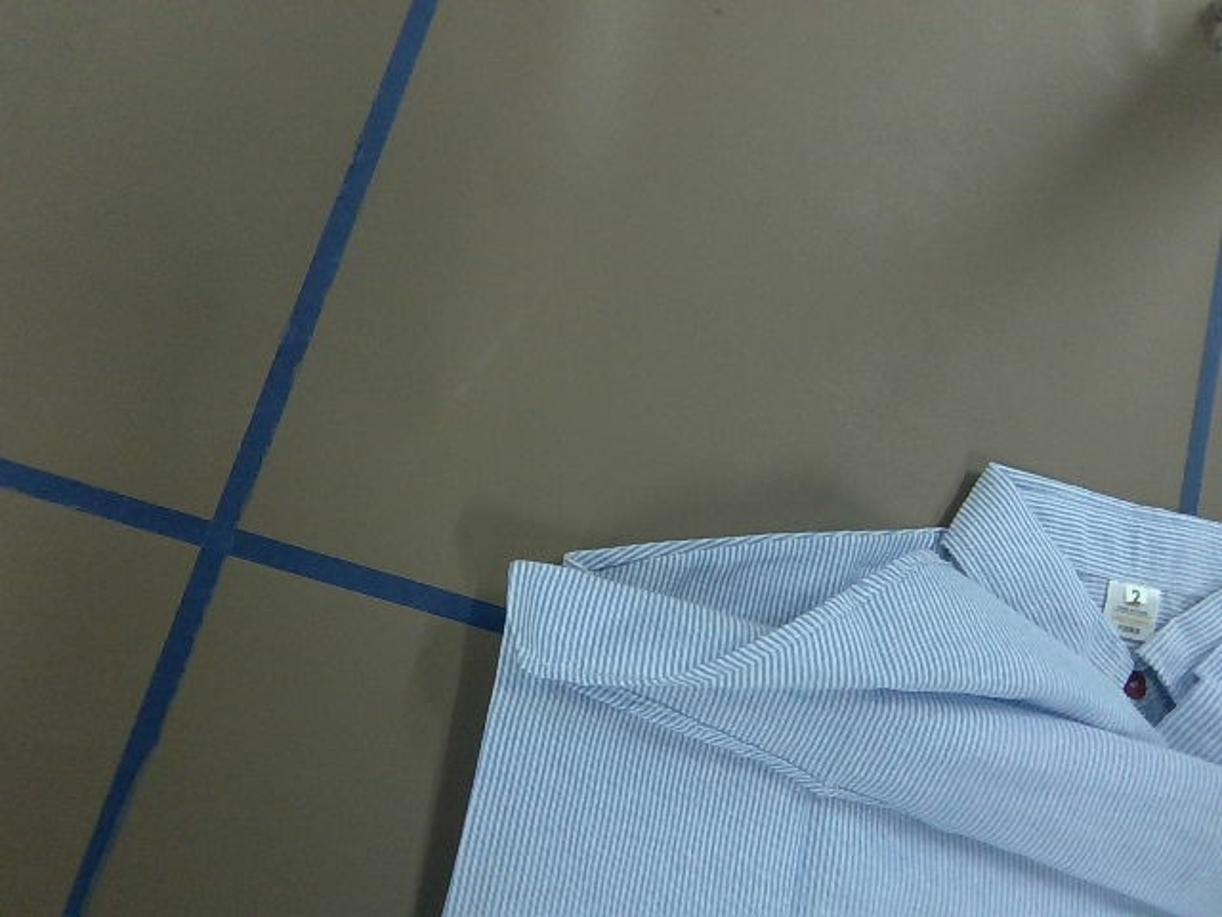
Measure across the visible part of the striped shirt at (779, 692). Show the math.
Physical span ≈ 25.9 cm
Opposite edges: (494, 693), (1119, 691)
Apparent span = √((1119 − 494)² + (693 − 691)²) = 625 px
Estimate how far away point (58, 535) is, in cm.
31.3
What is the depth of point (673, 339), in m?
0.368
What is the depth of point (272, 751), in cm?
31.7
